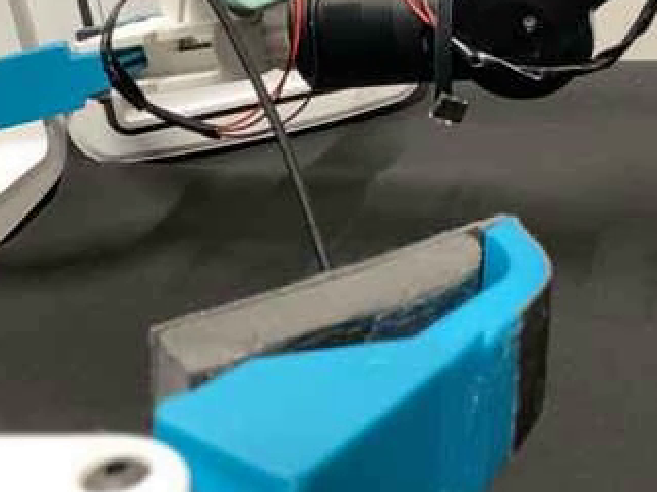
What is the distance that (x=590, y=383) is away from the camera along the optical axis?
1.241 feet

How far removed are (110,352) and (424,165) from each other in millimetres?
242

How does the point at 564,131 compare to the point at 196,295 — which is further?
the point at 564,131

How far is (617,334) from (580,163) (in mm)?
188

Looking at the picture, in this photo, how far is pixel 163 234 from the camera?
55.3 centimetres

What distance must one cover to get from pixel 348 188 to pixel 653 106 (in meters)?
0.24

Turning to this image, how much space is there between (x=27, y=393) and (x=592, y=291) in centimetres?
26.4

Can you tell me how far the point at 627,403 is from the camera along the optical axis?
1.194ft

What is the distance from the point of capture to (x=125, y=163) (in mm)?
666

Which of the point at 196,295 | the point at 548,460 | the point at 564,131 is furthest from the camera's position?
the point at 564,131

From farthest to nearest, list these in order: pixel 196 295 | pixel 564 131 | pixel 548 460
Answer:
1. pixel 564 131
2. pixel 196 295
3. pixel 548 460

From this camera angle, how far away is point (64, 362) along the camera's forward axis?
44.6cm

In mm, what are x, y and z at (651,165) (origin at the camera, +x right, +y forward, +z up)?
(200, 549, 49)

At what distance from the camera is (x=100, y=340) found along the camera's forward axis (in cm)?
45.8

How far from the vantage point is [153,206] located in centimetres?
59.0

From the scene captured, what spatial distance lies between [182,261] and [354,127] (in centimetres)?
20.6

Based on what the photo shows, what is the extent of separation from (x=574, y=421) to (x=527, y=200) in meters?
0.20

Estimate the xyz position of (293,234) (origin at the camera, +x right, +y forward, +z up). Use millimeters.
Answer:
(-20, 530, 7)

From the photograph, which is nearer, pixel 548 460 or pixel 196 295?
pixel 548 460

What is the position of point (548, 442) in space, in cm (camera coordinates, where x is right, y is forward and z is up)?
(8.4, 35.1, -7.4)

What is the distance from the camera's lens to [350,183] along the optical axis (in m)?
0.58

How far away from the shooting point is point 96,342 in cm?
45.9

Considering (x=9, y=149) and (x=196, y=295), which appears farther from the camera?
(x=9, y=149)
